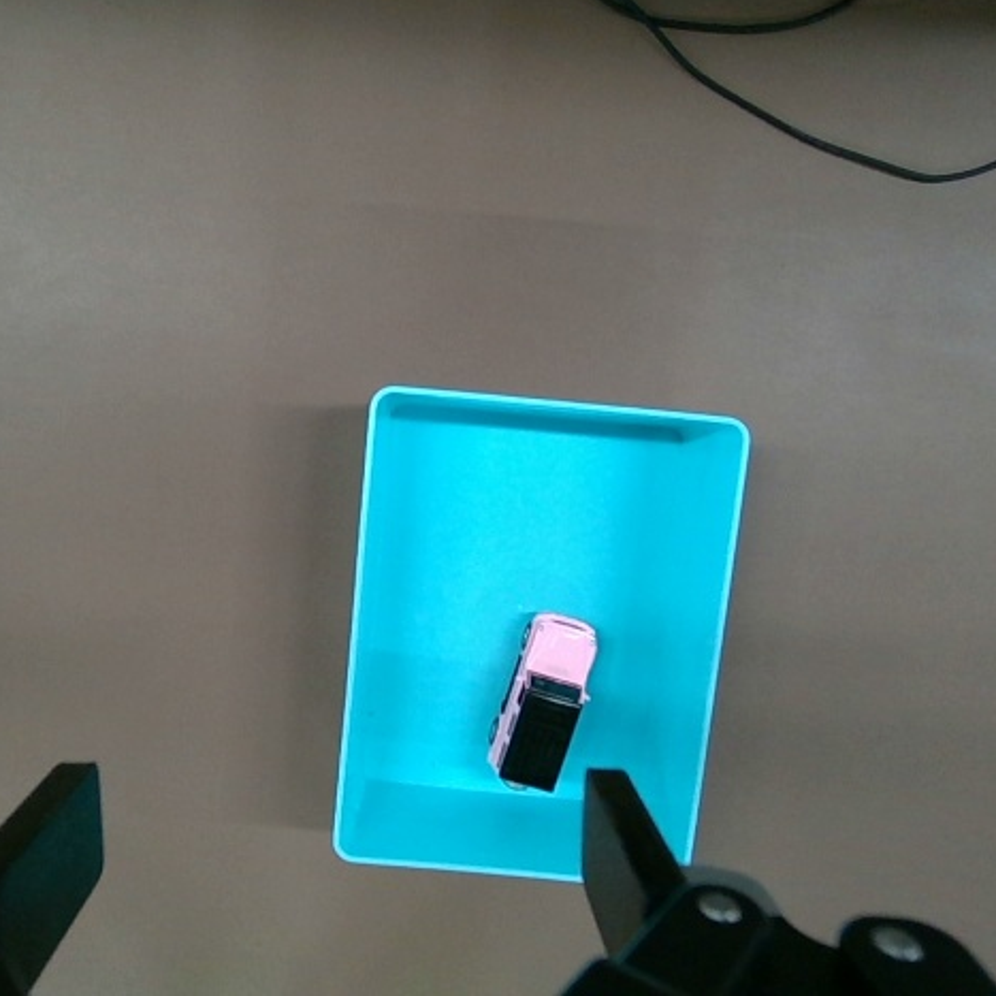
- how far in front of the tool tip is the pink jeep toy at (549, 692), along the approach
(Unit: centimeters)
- 41.2 centimeters
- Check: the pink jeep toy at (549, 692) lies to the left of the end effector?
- No
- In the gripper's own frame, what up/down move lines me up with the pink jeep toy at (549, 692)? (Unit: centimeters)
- 13.5 centimeters down
